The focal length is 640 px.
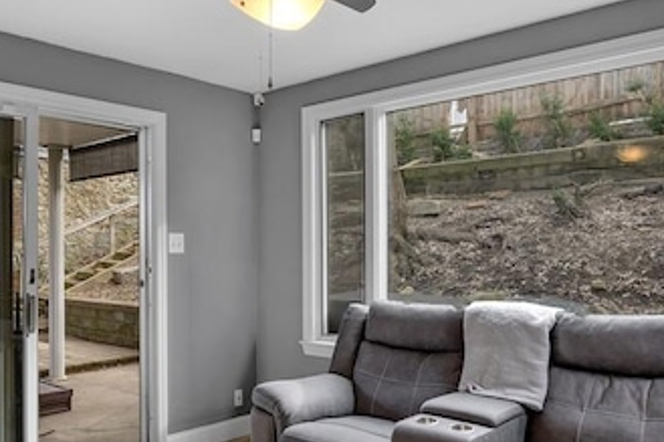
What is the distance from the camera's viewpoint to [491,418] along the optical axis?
9.23ft

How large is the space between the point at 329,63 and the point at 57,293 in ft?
12.4

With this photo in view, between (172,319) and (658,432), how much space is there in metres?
2.67

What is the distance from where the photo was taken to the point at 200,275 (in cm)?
423

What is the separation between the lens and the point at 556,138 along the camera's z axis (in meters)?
3.69

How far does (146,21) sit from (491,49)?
6.18ft

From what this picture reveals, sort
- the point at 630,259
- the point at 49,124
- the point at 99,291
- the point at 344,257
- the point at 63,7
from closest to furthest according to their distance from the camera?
the point at 63,7 < the point at 630,259 < the point at 344,257 < the point at 49,124 < the point at 99,291

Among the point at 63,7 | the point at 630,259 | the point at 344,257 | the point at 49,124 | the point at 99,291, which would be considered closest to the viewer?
the point at 63,7

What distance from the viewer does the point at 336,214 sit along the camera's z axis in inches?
174

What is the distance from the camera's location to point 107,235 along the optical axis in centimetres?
931

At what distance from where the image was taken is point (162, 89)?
4037mm

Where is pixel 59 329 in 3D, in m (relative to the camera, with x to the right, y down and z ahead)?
(-2.75, 1.10, 6.03)

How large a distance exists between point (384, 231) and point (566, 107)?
1.25 meters

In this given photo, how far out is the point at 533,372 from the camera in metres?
3.09

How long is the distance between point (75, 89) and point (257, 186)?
5.12ft

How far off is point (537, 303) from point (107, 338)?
619cm

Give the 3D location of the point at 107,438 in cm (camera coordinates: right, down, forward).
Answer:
(-160, 156, 428)

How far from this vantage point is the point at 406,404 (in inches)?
133

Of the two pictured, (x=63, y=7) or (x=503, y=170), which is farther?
(x=503, y=170)

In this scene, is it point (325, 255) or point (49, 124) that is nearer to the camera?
point (325, 255)

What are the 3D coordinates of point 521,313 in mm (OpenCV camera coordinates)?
(892, 456, 3236)

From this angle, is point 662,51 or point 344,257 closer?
point 662,51

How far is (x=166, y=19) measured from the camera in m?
3.15
